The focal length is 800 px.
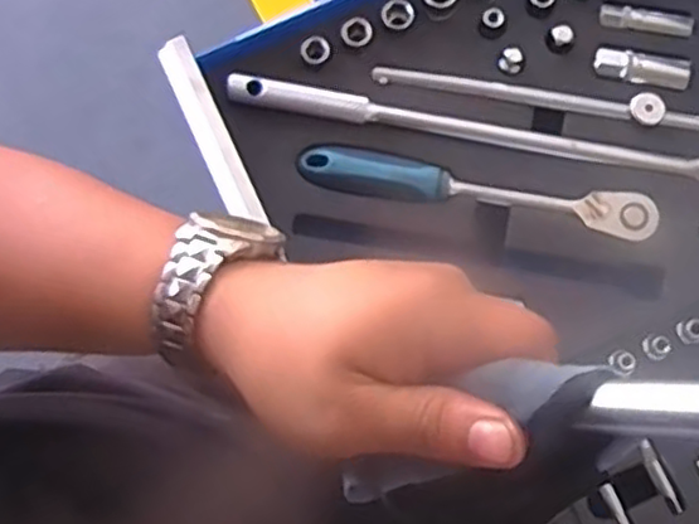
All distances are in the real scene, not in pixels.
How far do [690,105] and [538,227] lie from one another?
0.450 ft

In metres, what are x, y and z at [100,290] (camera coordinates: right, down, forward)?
(-0.095, 0.011, 0.310)

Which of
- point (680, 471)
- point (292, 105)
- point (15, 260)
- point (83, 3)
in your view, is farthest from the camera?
point (83, 3)

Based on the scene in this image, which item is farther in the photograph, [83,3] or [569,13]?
[83,3]

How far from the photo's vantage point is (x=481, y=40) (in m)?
0.56

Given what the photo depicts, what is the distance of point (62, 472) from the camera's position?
1.687ft

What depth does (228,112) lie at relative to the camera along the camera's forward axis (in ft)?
1.81

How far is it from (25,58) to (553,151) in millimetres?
1447

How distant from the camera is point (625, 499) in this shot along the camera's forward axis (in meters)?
0.50

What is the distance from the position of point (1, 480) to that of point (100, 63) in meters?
1.32

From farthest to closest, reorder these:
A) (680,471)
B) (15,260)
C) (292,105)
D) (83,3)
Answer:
1. (83,3)
2. (292,105)
3. (680,471)
4. (15,260)

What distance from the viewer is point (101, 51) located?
165.5cm

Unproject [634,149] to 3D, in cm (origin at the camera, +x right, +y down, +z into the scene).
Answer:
(19.5, -7.7, 53.7)

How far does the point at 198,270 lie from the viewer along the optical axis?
0.30m

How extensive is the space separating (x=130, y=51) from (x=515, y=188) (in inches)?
51.34

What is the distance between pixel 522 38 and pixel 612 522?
329 mm

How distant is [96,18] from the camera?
1.62 metres

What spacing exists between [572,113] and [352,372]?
1.158 ft

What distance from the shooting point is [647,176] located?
1.746 feet

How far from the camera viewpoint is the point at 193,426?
523 millimetres

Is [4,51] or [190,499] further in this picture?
[4,51]

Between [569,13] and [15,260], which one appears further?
[569,13]

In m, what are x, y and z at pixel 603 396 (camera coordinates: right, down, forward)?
(0.074, 0.039, 0.228)
